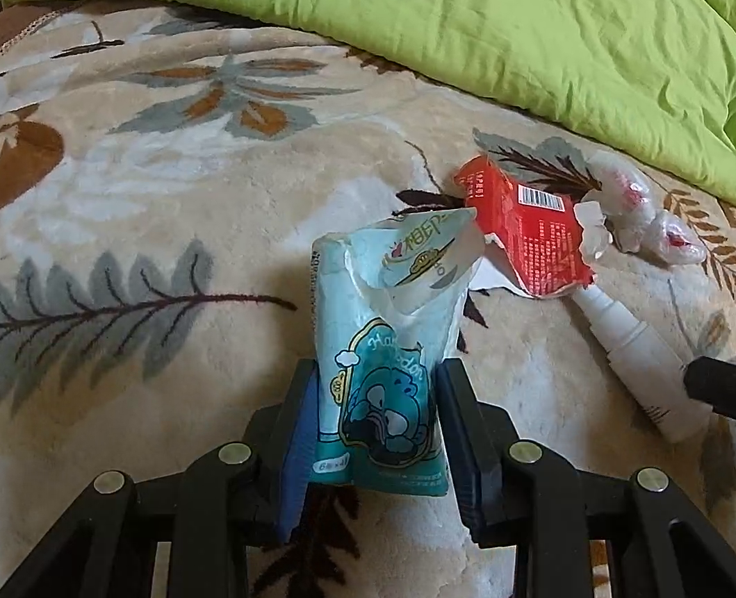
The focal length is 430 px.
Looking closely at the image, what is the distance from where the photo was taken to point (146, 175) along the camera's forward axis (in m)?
0.186

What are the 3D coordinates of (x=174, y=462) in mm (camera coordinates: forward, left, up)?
(116, 60, -52)

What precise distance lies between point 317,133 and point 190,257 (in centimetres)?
9.0

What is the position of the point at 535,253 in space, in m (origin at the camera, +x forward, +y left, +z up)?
(0.216, -0.090, 0.023)

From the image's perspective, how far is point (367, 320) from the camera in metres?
0.108

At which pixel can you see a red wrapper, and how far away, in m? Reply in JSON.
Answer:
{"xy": [529, 231], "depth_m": 0.225}

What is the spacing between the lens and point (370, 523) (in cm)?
12.2

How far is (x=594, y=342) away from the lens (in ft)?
0.639

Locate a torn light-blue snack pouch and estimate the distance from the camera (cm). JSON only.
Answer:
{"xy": [390, 347], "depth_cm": 10.7}

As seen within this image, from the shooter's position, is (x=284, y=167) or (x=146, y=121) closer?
(x=284, y=167)

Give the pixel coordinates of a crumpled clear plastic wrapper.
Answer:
(636,215)

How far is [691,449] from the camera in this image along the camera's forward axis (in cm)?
16.6

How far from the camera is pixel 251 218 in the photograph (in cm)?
17.2

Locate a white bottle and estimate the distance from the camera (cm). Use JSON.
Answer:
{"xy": [636, 354], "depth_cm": 17.0}

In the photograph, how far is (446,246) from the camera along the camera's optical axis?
4.30 inches

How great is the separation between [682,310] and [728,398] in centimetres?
12.6

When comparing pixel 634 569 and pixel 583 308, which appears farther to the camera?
pixel 583 308

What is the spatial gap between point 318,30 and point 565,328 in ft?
0.992

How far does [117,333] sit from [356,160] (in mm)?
130

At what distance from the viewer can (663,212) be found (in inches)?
8.76

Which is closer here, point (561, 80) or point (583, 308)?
point (583, 308)
